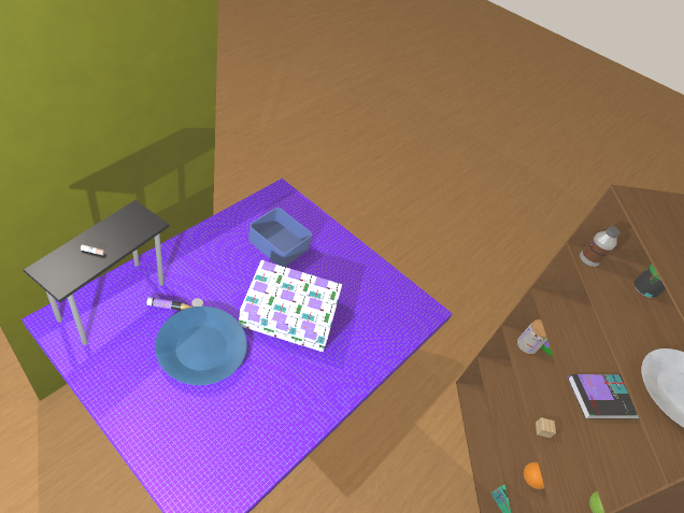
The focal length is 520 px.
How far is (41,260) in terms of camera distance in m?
0.913

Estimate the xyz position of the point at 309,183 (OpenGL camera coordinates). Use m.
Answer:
(-0.186, 0.399, -2.829)

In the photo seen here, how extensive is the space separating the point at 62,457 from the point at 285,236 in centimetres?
113.4

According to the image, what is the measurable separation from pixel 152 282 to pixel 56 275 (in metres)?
0.268

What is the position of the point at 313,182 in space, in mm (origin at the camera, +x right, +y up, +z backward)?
(-163, 407, -2842)

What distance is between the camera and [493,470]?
198.8cm

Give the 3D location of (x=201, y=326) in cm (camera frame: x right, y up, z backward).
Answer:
(-30.5, -15.1, -110.3)

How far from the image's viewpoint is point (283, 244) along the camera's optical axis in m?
1.305

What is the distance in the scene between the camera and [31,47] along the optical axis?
1014 mm

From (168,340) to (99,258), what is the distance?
0.226 meters

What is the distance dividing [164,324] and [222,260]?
0.229 metres

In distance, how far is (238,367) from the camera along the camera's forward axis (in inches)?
41.04

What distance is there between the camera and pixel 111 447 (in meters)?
1.735

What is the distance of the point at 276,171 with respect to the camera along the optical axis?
2840 millimetres

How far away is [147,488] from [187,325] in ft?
1.092

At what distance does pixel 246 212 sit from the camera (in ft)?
4.451

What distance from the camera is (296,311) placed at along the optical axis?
1.110 m
